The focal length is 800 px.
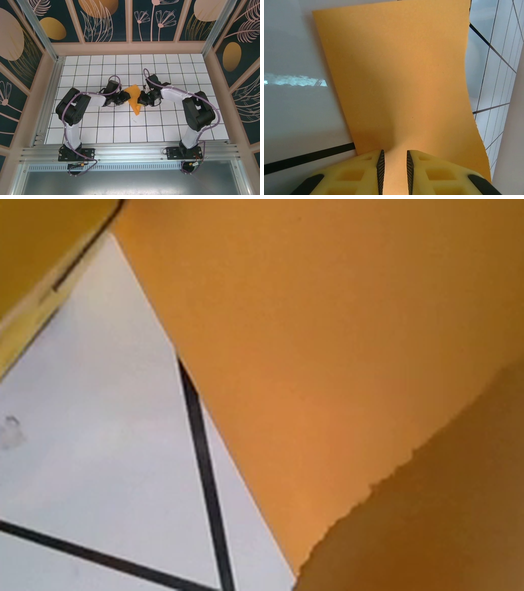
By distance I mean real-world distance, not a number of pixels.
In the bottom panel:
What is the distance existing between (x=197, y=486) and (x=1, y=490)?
7.6cm

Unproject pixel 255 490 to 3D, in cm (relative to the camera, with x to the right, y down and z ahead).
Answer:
(-0.1, 1.8, 15.0)

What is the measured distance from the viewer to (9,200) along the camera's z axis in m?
0.110

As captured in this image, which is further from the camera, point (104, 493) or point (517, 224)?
point (104, 493)

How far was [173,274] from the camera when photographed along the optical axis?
0.463 feet

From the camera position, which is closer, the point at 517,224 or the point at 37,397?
the point at 517,224

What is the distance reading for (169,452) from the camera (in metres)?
0.163

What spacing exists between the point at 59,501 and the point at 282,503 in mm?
73

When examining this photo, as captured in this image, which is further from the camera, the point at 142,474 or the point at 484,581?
the point at 142,474

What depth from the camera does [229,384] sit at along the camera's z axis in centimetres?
14.3

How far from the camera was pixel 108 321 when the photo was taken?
16.0cm

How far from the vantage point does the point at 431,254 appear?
110mm

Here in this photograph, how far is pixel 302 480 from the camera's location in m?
0.140

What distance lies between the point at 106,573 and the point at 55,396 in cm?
4.7

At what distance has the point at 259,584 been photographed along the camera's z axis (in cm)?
16.2

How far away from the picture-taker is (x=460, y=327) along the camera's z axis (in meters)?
0.111

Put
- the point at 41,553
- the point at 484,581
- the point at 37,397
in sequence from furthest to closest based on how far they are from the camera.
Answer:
the point at 41,553 > the point at 37,397 > the point at 484,581

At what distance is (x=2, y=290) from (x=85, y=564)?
11.0 centimetres

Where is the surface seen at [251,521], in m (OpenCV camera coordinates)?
(-0.002, 0.025, 0.156)

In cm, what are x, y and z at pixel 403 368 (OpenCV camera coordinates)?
(2.1, -0.4, 11.9)

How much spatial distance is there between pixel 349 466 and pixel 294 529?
2.1cm

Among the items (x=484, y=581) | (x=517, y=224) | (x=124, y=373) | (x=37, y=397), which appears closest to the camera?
(x=517, y=224)

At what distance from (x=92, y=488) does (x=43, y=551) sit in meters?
0.037
